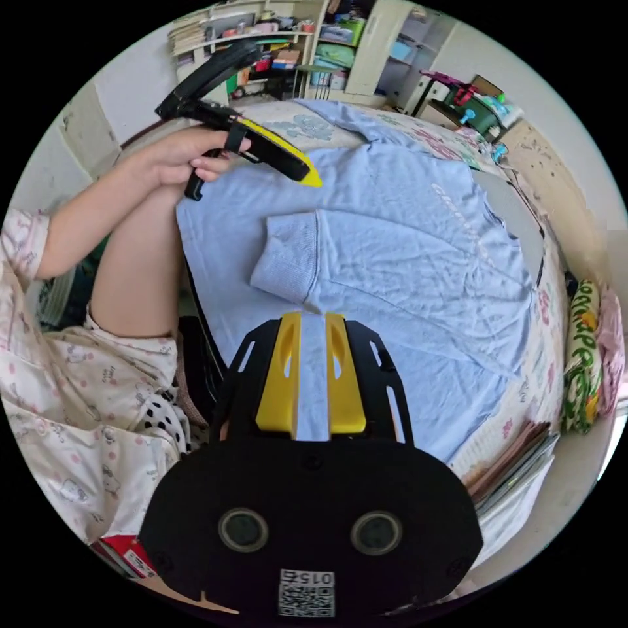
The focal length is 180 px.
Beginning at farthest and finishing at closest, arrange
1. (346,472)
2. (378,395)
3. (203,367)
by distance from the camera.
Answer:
(203,367)
(378,395)
(346,472)

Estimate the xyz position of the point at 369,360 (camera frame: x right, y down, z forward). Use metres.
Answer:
(0.026, 0.019, 0.085)

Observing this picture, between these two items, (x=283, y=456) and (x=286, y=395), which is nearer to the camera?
(x=283, y=456)

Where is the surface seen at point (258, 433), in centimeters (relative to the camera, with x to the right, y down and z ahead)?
(-2.1, 4.2, 5.9)

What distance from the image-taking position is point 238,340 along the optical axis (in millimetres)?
215

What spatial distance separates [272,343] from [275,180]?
10.77 inches

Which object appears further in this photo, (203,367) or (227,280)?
(203,367)

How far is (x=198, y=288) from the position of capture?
22.1cm

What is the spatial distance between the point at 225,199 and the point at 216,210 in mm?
24

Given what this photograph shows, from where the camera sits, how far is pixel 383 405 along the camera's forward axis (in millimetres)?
66

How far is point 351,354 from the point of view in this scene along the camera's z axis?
8.9 cm

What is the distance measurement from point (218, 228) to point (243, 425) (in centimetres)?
26.8

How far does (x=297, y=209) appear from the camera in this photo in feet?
0.774

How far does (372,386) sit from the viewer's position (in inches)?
2.88

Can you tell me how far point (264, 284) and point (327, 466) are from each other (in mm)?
204

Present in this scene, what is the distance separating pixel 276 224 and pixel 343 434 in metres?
0.242

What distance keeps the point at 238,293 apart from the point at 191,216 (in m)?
0.164

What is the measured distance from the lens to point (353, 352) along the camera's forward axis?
0.090 metres

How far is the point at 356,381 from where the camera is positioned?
0.076 metres

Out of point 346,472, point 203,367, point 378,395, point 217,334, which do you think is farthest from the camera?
point 203,367

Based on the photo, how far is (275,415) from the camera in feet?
0.206

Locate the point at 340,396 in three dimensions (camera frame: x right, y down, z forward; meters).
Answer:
(0.010, 0.031, 0.070)

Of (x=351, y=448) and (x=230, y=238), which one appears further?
(x=230, y=238)
